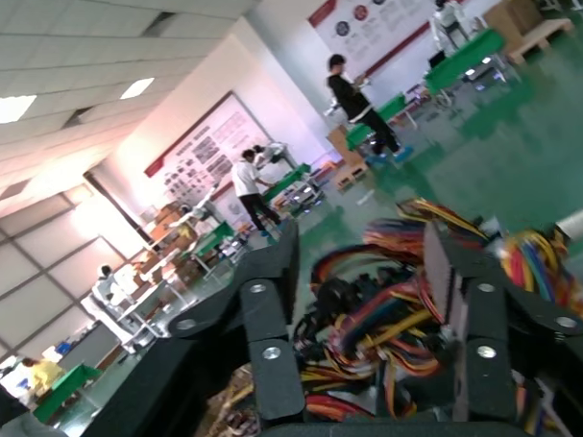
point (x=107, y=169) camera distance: 820.1 centimeters
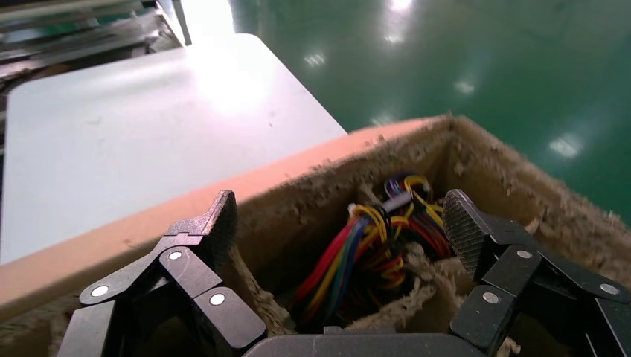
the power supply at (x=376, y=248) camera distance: 20.5 centimeters
